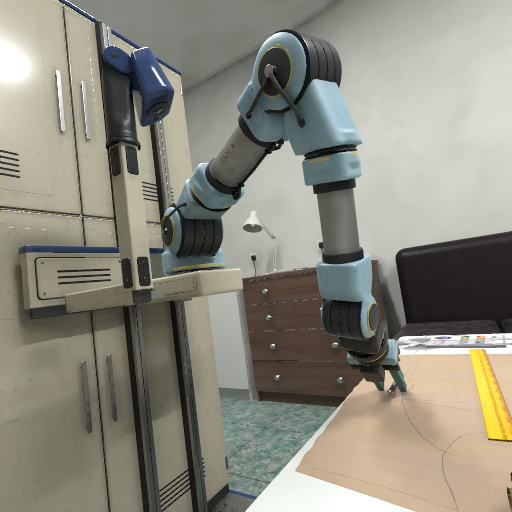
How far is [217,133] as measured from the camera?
2901 mm

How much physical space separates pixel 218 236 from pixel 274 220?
74.02 inches

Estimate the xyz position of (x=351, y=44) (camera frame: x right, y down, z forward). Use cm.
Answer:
(64.5, -142.8, 226.8)

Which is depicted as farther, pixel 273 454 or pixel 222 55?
pixel 222 55

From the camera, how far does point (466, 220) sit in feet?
6.270

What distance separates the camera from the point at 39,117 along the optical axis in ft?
2.241

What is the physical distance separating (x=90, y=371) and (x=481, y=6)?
2.568 metres

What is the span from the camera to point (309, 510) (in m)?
0.357

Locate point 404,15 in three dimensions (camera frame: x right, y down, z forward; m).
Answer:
(0.923, -1.495, 2.087)

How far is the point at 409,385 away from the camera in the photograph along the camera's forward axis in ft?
2.246

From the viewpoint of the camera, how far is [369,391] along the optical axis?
68.0 centimetres

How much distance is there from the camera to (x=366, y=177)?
221.4 cm

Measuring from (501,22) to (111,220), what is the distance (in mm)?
2296

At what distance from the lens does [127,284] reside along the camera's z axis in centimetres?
48.7

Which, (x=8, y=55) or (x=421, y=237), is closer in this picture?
(x=8, y=55)

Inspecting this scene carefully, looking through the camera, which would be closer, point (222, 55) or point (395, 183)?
point (395, 183)

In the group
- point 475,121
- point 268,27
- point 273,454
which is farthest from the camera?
point 268,27

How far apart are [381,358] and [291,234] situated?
199.8 centimetres

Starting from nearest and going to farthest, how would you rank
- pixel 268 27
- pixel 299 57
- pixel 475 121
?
pixel 299 57 → pixel 475 121 → pixel 268 27

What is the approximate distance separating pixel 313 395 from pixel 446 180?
4.867 ft

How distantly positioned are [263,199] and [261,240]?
0.323m

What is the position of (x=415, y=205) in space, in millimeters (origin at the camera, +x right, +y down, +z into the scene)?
(976, -309, 2055)

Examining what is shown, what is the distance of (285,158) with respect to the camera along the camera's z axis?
2.541 m
